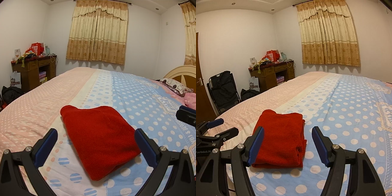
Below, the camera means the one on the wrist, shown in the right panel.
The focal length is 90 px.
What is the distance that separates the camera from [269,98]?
0.707 meters

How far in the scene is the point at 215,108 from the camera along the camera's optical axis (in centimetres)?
143.5

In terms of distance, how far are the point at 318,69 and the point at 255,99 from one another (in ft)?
6.784

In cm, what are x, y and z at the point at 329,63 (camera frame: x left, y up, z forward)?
(-88.0, 86.1, 204.0)

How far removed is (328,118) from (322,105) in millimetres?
128

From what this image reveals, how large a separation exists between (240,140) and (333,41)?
7.890 feet

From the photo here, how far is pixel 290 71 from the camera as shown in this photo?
2567 mm

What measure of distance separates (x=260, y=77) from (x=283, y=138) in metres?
1.925

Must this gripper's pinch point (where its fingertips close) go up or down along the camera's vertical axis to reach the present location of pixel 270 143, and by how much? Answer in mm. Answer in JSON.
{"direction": "down", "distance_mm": 78}

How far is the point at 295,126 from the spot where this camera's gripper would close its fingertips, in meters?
0.153

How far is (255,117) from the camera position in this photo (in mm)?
482

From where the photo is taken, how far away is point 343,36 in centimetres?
158.0

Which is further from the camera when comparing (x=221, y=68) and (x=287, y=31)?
(x=287, y=31)

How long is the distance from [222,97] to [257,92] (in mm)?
800

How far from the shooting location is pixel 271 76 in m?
1.998

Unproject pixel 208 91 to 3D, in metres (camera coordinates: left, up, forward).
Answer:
(1.732, 0.180, 1.285)

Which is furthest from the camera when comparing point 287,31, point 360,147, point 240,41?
point 287,31

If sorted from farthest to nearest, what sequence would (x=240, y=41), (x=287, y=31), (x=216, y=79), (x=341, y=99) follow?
(x=287, y=31) > (x=240, y=41) > (x=216, y=79) > (x=341, y=99)

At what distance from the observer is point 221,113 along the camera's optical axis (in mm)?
1422

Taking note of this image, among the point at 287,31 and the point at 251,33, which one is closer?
the point at 251,33

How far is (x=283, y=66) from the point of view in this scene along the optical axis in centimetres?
230.8

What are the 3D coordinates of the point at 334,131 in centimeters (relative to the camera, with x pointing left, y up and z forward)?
(-17.4, -13.7, 34.5)

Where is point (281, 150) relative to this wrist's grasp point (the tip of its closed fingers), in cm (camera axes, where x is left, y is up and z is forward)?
(2.2, -8.9, 7.9)

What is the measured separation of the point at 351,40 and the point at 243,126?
245.0 cm

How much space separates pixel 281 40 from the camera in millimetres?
2562

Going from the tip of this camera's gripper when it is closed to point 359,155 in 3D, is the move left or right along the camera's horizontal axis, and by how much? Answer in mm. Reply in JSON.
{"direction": "right", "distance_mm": 69}

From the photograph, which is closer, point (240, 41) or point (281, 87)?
point (281, 87)
